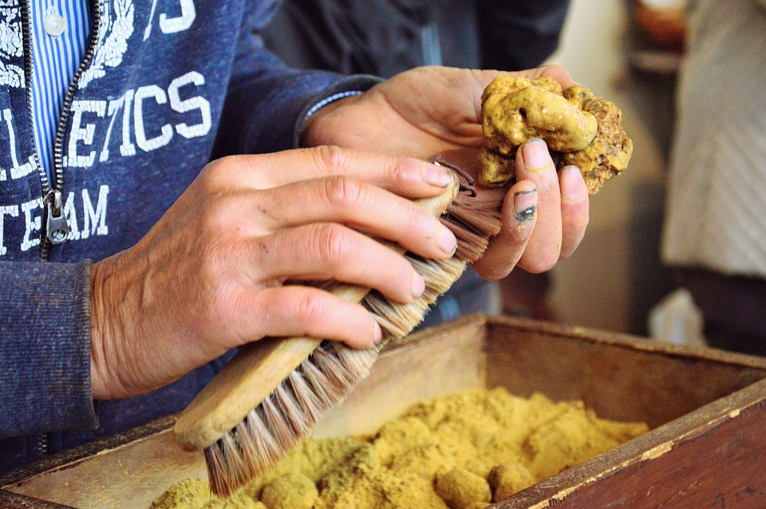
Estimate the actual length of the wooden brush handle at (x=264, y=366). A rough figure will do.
Looks like 0.16 meters.
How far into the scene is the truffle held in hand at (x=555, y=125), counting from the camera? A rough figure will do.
0.54 meters from the camera.
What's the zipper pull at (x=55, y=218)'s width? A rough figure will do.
0.01 meters wide.
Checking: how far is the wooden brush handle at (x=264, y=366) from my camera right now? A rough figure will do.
Somewhere near 0.48 meters.
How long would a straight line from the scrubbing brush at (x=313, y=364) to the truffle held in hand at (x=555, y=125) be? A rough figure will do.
Approximately 0.16 meters.
